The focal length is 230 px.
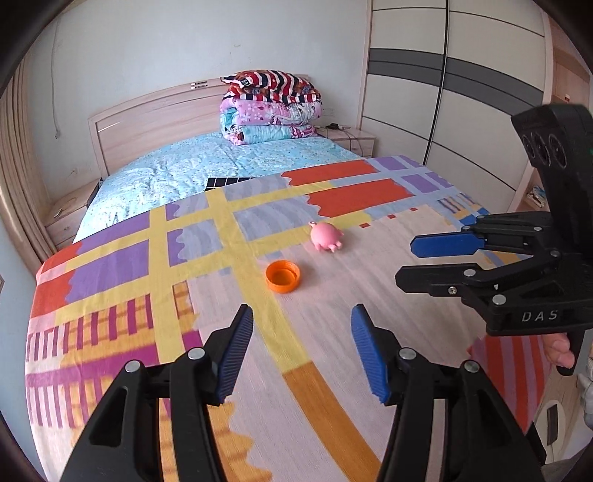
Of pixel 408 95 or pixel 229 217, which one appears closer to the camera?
pixel 229 217

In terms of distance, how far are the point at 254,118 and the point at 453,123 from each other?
1467mm

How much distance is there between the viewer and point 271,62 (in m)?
1.32

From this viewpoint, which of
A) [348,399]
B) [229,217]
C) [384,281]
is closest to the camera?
[348,399]

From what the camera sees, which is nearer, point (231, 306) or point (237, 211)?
point (231, 306)

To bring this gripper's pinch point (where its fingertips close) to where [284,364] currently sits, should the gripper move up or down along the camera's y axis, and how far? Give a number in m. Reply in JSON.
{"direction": "down", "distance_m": 0.047}

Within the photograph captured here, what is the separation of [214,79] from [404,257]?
5.816 ft

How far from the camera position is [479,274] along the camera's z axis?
0.09 meters

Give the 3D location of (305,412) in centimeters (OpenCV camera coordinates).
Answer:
(0.2, 10.9, 12.9)

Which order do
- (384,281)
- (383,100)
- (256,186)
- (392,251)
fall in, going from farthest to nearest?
(383,100) → (256,186) → (392,251) → (384,281)

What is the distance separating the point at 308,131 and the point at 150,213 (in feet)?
4.81

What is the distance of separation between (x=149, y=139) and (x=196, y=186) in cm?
97.2

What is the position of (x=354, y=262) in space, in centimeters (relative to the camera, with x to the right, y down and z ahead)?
(5.3, 0.9, 22.9)

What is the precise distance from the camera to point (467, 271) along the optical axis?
9.8 centimetres

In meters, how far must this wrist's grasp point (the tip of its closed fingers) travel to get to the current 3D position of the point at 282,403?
0.07

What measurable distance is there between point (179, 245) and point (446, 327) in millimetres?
293

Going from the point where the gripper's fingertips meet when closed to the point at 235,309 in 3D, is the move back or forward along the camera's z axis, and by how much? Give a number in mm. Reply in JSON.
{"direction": "forward", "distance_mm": 53}

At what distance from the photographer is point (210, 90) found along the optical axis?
1255mm

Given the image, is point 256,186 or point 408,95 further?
point 408,95

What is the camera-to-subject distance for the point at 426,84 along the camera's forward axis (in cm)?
126.0

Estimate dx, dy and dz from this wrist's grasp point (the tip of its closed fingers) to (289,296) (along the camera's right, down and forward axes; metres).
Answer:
(-0.012, 0.003, 0.067)

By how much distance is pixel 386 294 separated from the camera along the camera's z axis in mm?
203

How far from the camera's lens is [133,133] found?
1.14 m

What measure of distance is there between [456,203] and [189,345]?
1.481ft

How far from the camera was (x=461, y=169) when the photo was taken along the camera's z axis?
135.6cm

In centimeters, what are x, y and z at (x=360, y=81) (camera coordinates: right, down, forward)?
(57.5, -171.6, 173.7)

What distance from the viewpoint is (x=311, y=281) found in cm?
20.9
